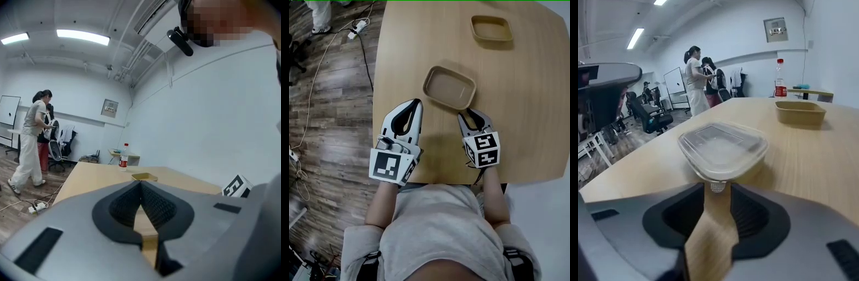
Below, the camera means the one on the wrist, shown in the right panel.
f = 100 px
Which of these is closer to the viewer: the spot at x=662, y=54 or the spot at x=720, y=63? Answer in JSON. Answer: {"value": "spot at x=720, y=63"}
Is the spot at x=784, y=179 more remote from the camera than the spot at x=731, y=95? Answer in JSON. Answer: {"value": false}
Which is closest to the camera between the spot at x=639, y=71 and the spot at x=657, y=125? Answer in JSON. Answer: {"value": "spot at x=639, y=71"}
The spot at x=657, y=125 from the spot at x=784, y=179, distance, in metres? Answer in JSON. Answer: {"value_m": 1.89}
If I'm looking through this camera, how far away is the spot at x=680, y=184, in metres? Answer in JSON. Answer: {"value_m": 0.17}
